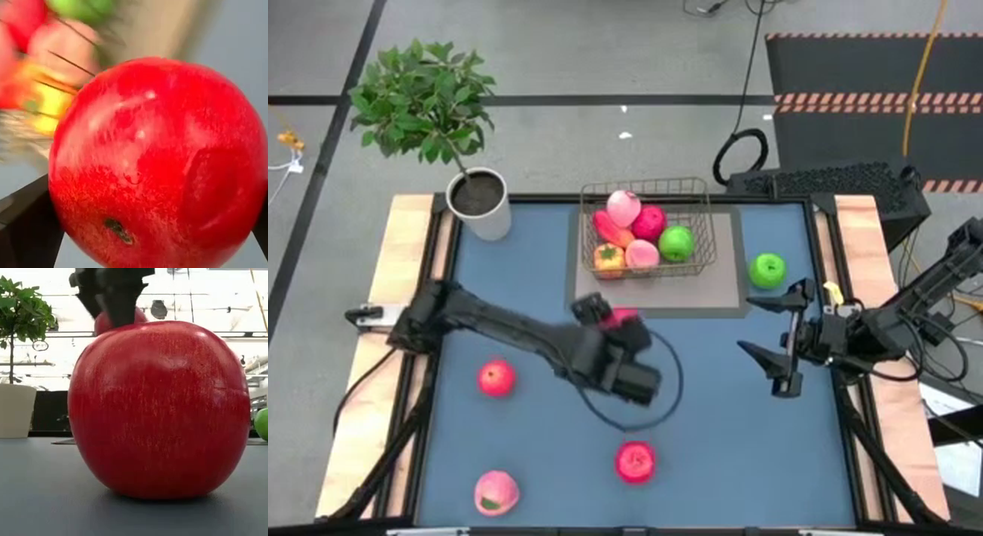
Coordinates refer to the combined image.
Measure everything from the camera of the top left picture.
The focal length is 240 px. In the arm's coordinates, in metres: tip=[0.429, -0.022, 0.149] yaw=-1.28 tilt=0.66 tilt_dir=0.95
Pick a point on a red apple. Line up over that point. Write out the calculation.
Red apple: at (161, 164)
Where the gripper would land: (155, 178)
Offset right in the image ≈ 0.018 m
Offset up in the image ≈ 0.005 m
Image right, in the arm's axes = (cos(yaw), sin(yaw)) = (cos(-1.28), sin(-1.28)) = (0.287, -0.958)
Image up, in the arm's axes = (-sin(yaw), cos(yaw)) = (0.958, 0.287)
Move = offset right × image right + offset up × image up = 0.018 × (0.287, -0.958) + 0.005 × (0.958, 0.287) = (0.010, -0.016) m
New position = tip + move = (0.429, -0.022) + (0.010, -0.016) = (0.439, -0.038) m
Distance to move = √(0.010² + (-0.016)²) = 0.019 m
Lined up to begin with (within 0.02 m)? 0.019 < 0.02, so yes
